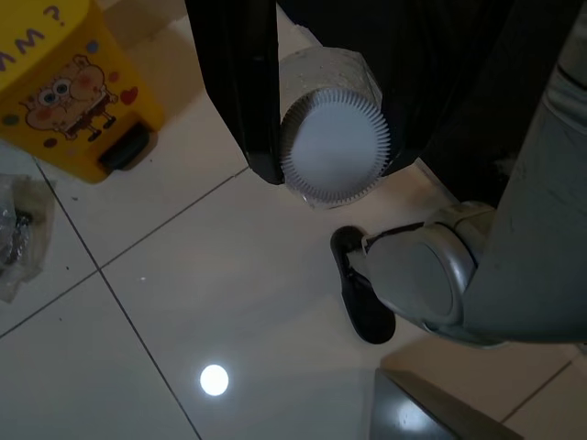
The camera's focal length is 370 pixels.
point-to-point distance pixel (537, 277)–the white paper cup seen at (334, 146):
12.7 cm
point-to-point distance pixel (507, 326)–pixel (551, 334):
2.3 cm
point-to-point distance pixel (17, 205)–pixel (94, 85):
30.3 cm
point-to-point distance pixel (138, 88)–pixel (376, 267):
42.8 cm
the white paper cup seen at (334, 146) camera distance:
9.1 cm
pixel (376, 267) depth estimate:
35.2 cm
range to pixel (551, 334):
17.1 cm
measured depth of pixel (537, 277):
16.0 cm
